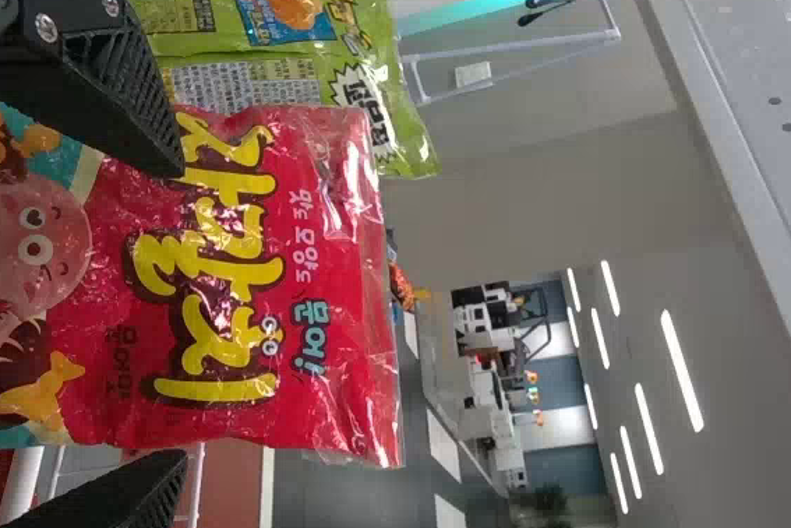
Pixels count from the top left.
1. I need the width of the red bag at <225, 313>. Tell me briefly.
The red bag at <225, 313>: about 12.6cm.
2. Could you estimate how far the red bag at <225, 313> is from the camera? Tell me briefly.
That's 20.5cm.
